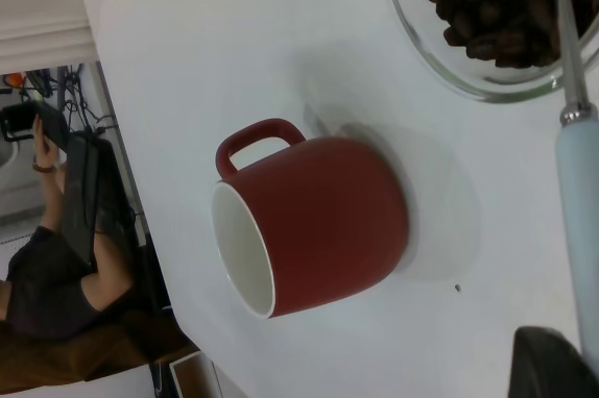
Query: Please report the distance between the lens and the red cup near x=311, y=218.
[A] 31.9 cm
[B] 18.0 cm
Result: A
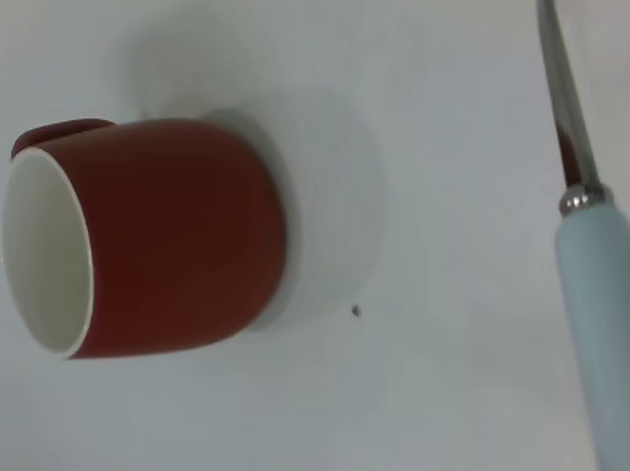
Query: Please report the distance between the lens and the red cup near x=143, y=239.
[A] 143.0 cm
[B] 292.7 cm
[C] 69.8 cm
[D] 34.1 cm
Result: D
